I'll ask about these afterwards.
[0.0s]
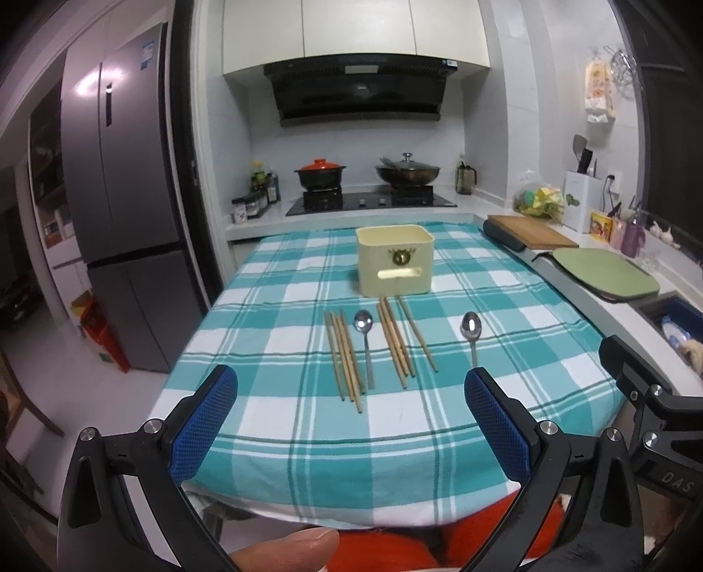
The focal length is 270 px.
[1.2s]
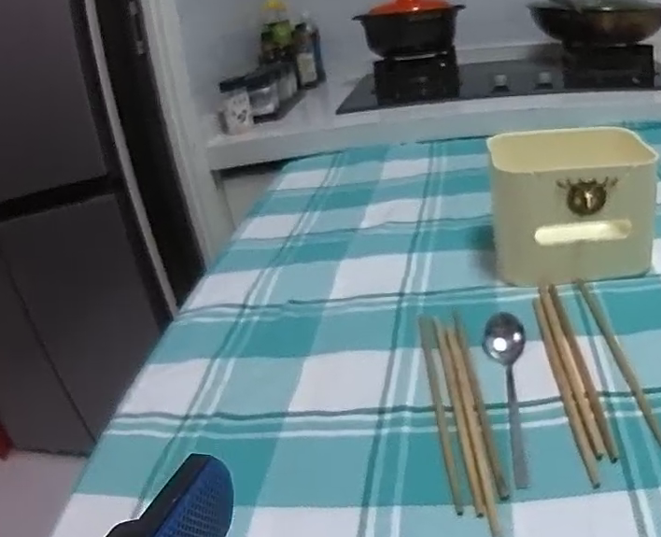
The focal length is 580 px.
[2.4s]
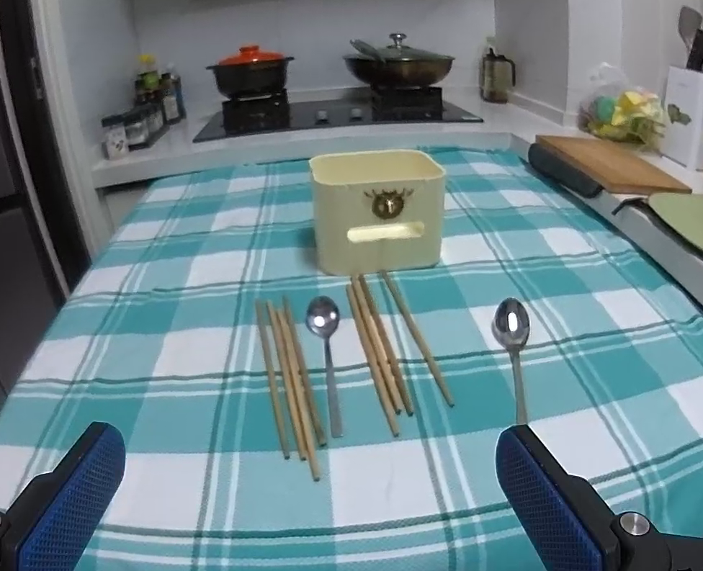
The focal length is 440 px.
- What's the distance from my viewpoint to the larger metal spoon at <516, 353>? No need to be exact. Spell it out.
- Four hundred twenty-three millimetres
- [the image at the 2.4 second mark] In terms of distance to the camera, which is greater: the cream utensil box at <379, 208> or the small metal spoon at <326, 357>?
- The cream utensil box
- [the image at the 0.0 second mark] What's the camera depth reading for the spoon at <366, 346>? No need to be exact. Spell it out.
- Four hundred fifty-six millimetres
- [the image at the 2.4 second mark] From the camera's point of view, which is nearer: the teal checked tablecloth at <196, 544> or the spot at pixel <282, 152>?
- The teal checked tablecloth at <196, 544>
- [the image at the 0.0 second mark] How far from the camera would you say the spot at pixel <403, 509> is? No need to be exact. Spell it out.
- Two hundred forty-six millimetres
